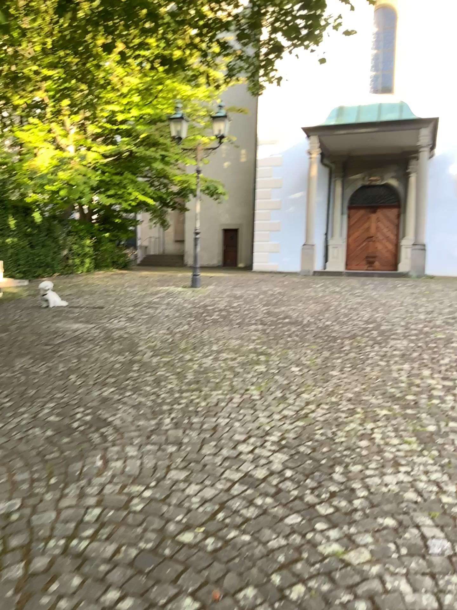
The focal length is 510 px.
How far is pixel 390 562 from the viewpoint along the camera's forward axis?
1.80 meters

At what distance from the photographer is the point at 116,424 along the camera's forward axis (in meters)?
3.10

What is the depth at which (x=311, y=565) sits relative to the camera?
180 centimetres

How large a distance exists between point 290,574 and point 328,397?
1846 millimetres

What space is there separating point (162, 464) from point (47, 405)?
1310 mm

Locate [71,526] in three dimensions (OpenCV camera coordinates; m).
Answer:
(-0.64, 0.94, 2.08)

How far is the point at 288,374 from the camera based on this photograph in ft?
13.4

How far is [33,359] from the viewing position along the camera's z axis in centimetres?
479

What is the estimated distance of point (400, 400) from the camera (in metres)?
3.42

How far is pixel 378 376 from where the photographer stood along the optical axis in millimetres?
3984

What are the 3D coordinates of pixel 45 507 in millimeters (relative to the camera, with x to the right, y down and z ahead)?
(-800, 917, 2215)

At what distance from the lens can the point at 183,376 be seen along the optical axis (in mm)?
4070

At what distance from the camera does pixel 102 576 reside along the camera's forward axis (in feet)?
5.90

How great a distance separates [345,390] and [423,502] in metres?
1.52

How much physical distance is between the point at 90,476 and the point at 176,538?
2.24 ft

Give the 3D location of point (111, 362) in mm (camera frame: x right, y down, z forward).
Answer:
(-1058, 583, 4617)
